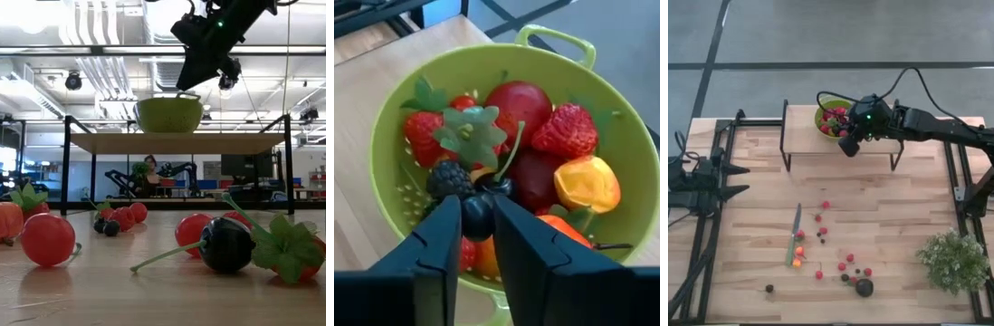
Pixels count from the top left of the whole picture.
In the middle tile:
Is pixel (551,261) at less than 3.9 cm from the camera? no
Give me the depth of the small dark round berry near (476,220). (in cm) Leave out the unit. 10.8
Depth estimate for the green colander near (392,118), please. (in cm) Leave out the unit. 16.3
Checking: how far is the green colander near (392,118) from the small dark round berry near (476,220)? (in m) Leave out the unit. 0.089
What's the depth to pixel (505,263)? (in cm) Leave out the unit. 9.6
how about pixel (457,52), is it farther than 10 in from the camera no
